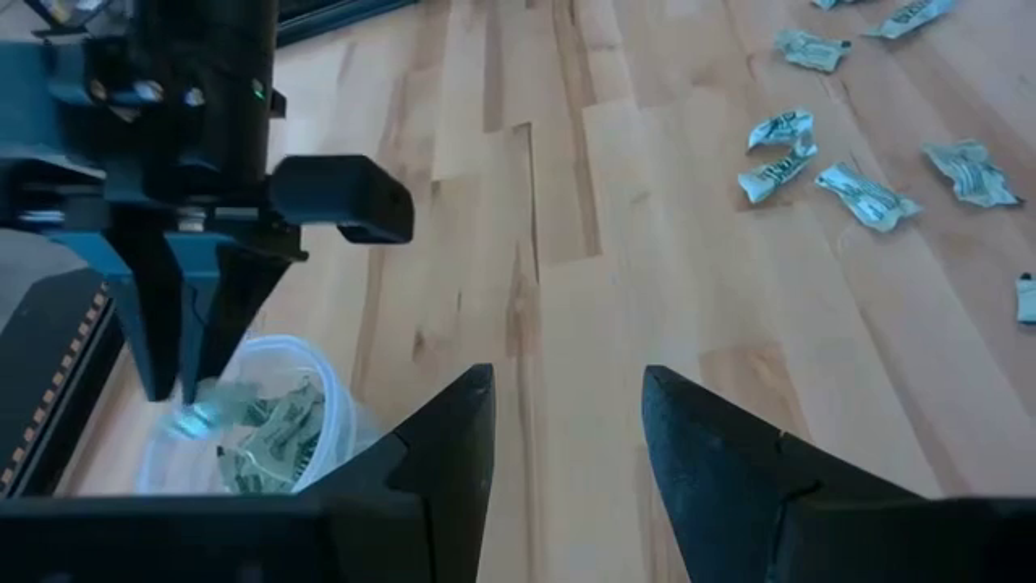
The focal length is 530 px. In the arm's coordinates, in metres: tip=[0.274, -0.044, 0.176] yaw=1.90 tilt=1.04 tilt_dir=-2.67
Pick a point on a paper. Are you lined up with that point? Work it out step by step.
Paper: at (962, 162)
Where the gripper would land if lowered straight down: (634, 565)
Offset right in the picture ≈ 0.214 m
Offset up in the picture ≈ 0.194 m
Picture right, in the arm's axes = (cos(yaw), sin(yaw)) = (cos(1.90), sin(1.90)) = (-0.323, 0.946)
Picture up, in the arm's axes = (-sin(yaw), cos(yaw)) = (-0.946, -0.323)
Move = offset right × picture right + offset up × picture up = 0.214 × (-0.323, 0.946) + 0.194 × (-0.946, -0.323) = (-0.253, 0.140) m
New position = tip + move = (0.274, -0.044) + (-0.253, 0.140) = (0.021, 0.096) m
Distance to move = √((-0.253)² + 0.140²) = 0.289 m
Lined up (within 0.02 m)? 0.289 ≥ 0.02, so no
